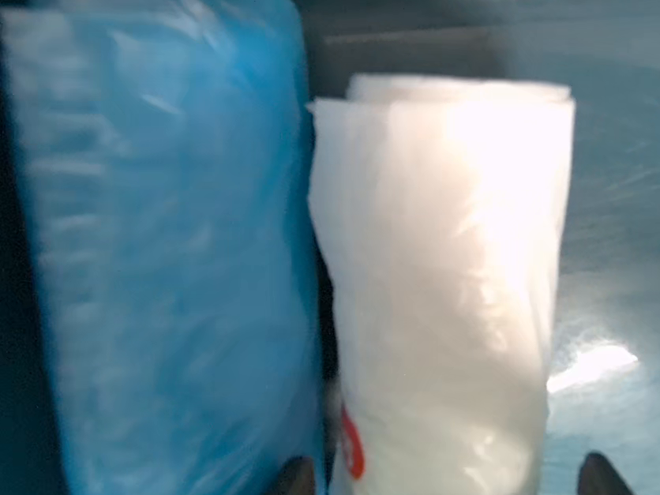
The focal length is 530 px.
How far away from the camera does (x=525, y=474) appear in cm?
7.6

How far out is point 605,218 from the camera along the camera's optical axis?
0.373 feet

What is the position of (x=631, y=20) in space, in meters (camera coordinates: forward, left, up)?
(0.101, -0.065, 0.046)

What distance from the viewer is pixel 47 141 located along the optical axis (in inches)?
2.82

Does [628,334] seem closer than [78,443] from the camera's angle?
No

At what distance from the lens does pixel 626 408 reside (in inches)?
5.01

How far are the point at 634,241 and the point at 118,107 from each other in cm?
10.8

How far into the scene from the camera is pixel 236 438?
91 millimetres

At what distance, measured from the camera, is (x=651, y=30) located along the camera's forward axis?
10.1 cm

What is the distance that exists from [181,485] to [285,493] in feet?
0.050

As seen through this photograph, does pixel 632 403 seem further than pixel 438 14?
Yes

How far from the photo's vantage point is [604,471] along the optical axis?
84mm

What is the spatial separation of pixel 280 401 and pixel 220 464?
0.040 feet

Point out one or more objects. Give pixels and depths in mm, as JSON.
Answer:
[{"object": "translucent blue roll", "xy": [167, 243], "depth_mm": 76}]

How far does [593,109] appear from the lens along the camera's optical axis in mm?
107

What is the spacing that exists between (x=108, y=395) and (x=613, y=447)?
0.379ft

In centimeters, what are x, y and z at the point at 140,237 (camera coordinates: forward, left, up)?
(7.5, 2.3, 0.2)
